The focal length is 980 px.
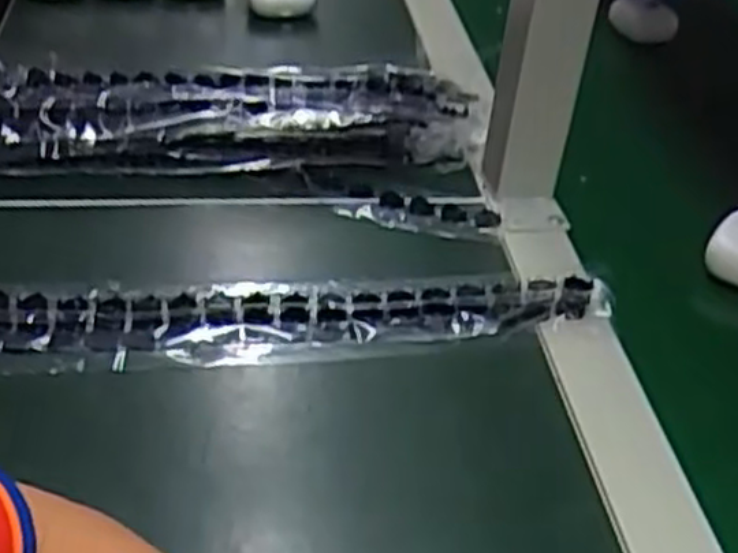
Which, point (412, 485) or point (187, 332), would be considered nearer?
point (412, 485)

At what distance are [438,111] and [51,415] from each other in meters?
0.336

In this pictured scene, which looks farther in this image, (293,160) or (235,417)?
(293,160)

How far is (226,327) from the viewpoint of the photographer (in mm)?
503

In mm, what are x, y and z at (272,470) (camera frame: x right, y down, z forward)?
(-43, 88, 440)

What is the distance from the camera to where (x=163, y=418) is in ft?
1.491

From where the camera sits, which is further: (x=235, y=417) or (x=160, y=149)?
(x=160, y=149)

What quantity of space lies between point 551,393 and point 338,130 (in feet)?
0.779

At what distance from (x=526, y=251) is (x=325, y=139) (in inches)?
5.92

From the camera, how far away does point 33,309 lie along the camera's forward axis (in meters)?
0.498

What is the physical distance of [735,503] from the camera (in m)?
0.815

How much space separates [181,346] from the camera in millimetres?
491

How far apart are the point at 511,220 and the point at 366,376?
0.554 ft

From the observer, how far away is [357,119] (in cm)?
63.6

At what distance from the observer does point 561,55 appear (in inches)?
23.77

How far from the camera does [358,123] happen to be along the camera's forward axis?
2.092 feet

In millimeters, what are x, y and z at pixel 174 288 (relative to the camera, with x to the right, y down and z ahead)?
(-107, 7, 532)

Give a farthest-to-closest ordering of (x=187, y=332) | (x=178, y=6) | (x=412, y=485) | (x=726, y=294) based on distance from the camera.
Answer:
(x=178, y=6) → (x=726, y=294) → (x=187, y=332) → (x=412, y=485)

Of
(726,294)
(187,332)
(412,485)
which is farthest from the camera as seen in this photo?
(726,294)

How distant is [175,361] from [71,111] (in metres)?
0.206

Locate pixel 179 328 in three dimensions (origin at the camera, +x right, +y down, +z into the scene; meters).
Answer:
(-0.097, 0.027, 0.500)

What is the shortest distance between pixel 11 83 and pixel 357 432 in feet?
1.128

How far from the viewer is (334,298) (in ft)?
1.726
